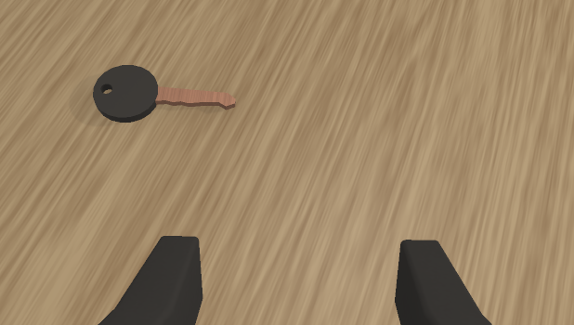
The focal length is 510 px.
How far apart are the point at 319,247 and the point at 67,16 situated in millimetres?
129

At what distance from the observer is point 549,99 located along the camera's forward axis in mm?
194

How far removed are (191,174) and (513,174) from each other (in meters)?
0.111

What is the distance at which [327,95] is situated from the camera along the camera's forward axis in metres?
0.188

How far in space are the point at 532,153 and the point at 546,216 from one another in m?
0.024

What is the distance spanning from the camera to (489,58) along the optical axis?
0.201 m

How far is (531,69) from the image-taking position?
0.656 ft

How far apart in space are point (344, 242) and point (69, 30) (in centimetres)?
12.8

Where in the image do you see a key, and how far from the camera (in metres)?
[146, 95], 0.179 metres

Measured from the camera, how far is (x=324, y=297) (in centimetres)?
15.6

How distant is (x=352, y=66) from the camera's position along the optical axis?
0.195 metres

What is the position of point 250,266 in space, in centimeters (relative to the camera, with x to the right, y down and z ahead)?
(-1.1, 3.2, 15.9)

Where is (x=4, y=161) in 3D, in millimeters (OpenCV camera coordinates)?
(-91, 0, 169)

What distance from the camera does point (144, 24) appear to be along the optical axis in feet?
0.645

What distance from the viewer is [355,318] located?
6.06 inches
